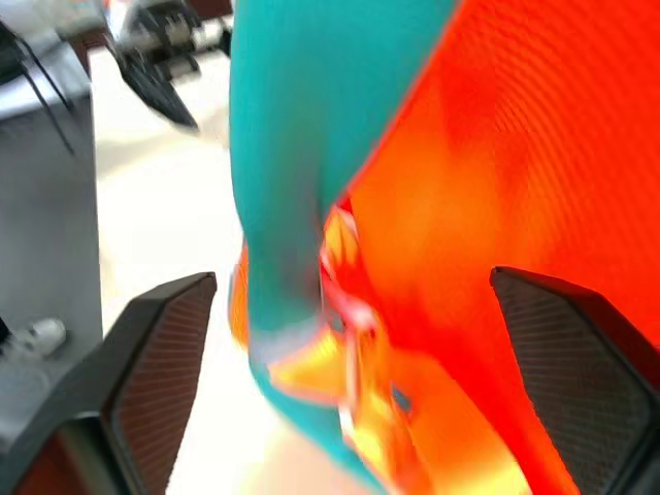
Operator: does the spot at (198, 358) exceed 0.2 m in distance from the camera
(yes/no)
Robot: no
Operator: does the spot at (611, 450) exceed 0.13 m in distance from the camera
(yes/no)
Robot: no
Operator: does the spot at (585, 385) exceed 0.15 m in distance from the camera
(yes/no)
Robot: no
Operator: does the spot at (596, 370) exceed 0.14 m in distance from the camera
(yes/no)
Robot: no
Operator: does the spot at (624, 407) exceed 0.1 m in distance from the camera
(yes/no)
Robot: no
Operator: does the spot at (519, 359) exceed 0.2 m in distance from the camera
(yes/no)
Robot: no
Operator: What's the distance to the spot at (534, 402) from the camera position? In metres, please.
Robot: 0.087 m
Operator: The spot at (534, 402) and the spot at (585, 385): distance? In metres, please.
Robot: 0.021 m
